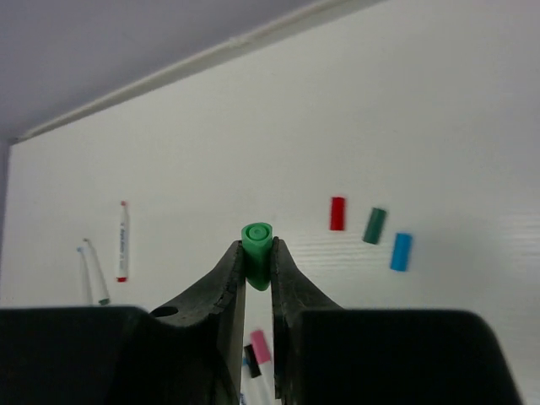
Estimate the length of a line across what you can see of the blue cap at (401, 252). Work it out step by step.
True size: about 3.0 cm
Endpoints: (398, 270), (405, 232)
Size in pixels = sqrt((405 - 398)^2 + (270 - 232)^2) = 39 px
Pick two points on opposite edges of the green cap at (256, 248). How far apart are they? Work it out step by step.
True size: about 2.7 cm
Endpoints: (256, 223), (256, 288)
Size in pixels = 288 - 223 = 65 px
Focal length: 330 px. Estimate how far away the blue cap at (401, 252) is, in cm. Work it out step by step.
Distance = focal length * true size / size in pixels = 330 * 3.0 / 39 = 25.4 cm
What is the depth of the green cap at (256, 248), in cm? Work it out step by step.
Distance = focal length * true size / size in pixels = 330 * 2.7 / 65 = 13.7 cm
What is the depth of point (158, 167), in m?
0.440
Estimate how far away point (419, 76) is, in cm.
27.6
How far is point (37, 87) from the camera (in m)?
0.489
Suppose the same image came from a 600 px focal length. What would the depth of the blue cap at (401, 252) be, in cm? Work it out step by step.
Distance = focal length * true size / size in pixels = 600 * 3.0 / 39 = 46.2 cm
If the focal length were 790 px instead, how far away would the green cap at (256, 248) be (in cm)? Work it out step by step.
Distance = focal length * true size / size in pixels = 790 * 2.7 / 65 = 32.8 cm
